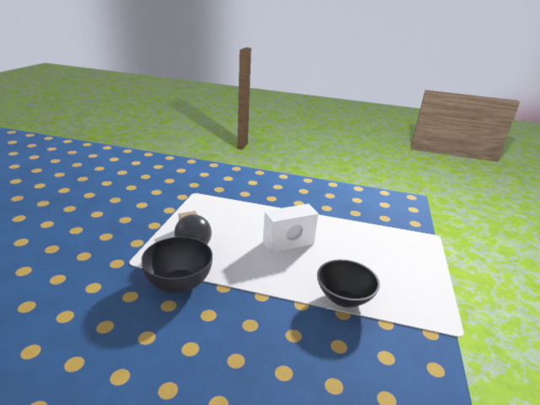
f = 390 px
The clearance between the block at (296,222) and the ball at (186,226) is 3.2 inches.
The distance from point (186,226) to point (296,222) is 6.5 inches.
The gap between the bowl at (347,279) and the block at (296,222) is 3.4 inches.
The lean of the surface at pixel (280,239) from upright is 0 degrees.
